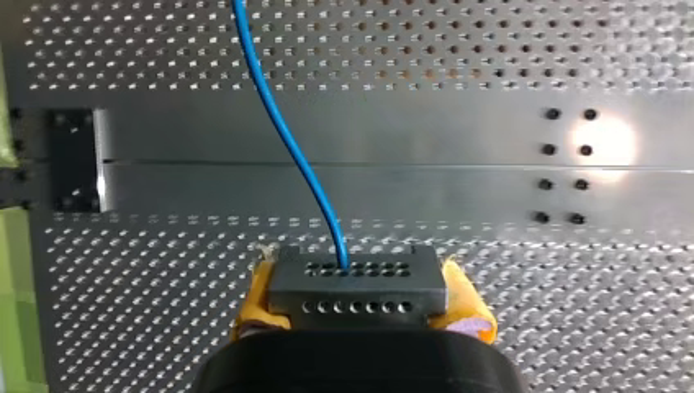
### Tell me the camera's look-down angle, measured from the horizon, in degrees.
78

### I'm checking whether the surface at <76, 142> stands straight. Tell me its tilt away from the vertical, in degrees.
88

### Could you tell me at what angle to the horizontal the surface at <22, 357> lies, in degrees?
0

